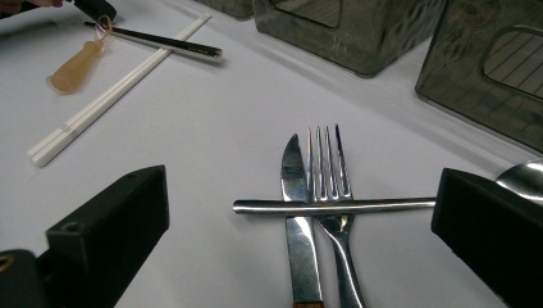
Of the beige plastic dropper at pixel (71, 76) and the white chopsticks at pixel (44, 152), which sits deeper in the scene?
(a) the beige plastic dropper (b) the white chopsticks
a
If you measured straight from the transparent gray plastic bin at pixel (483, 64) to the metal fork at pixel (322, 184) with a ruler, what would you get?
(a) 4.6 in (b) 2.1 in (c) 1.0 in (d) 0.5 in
a
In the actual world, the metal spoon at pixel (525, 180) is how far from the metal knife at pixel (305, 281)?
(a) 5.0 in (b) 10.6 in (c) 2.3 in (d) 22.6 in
a
